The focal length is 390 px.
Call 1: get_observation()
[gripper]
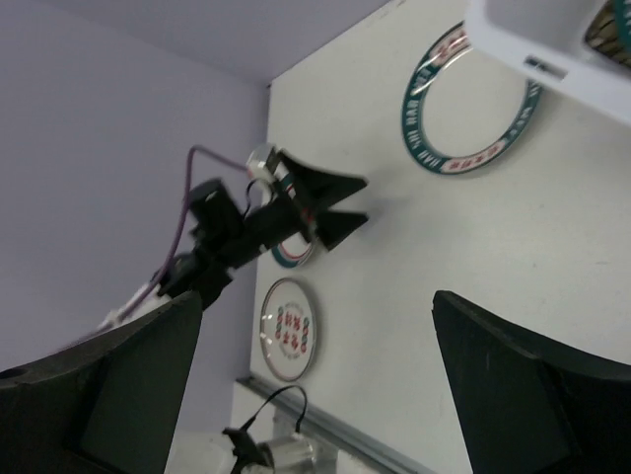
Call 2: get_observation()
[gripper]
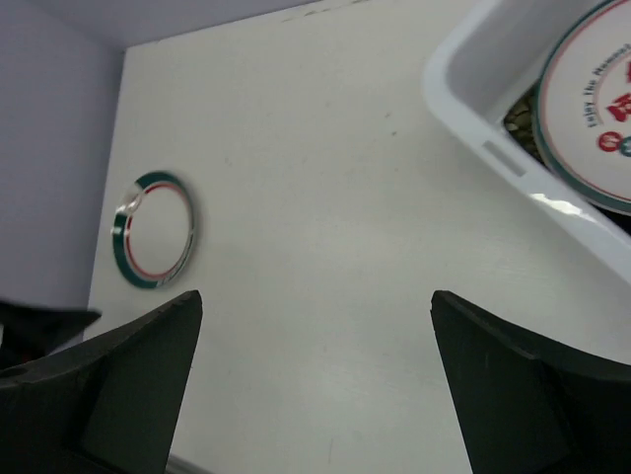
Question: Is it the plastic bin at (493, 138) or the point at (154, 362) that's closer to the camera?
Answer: Between the point at (154, 362) and the plastic bin at (493, 138), the nearer to the camera turns out to be the point at (154, 362).

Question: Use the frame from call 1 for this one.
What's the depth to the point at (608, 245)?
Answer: The image puts the point at (608, 245) at a depth of 0.360 m.

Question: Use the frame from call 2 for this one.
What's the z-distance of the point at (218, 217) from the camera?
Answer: In camera coordinates, the point at (218, 217) has a depth of 0.595 m.

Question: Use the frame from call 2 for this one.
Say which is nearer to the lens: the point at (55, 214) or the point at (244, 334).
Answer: Looking at the point at (55, 214) and the point at (244, 334), the camera sits closer to the point at (244, 334).

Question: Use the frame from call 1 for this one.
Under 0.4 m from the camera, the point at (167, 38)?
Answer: no

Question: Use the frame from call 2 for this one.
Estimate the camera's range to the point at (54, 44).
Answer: The point at (54, 44) appears at a camera distance of 0.683 m.

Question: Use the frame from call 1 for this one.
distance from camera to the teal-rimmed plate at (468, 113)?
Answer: The depth of the teal-rimmed plate at (468, 113) is 0.493 m.

